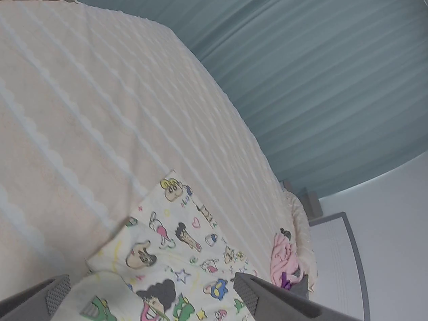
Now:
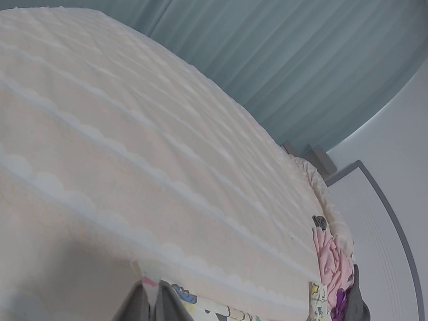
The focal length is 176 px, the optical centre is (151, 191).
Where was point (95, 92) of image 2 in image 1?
[170, 96]
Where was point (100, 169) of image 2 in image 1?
[170, 125]
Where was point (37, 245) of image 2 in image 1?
[152, 134]
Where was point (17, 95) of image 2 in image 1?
[142, 84]
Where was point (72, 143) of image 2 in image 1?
[162, 112]
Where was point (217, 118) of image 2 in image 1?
[227, 133]
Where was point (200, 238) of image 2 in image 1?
[199, 167]
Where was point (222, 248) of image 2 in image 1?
[206, 177]
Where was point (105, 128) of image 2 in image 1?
[172, 113]
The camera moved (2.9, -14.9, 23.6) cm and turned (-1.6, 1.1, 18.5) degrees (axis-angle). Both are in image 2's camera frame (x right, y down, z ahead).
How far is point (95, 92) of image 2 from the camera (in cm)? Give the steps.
Match in image 1: (170, 96)
Lens distortion: too large to triangulate
Depth ≈ 20.9 cm
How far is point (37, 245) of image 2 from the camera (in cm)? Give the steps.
Match in image 1: (152, 134)
Lens distortion: too large to triangulate
Depth ≈ 9.6 cm
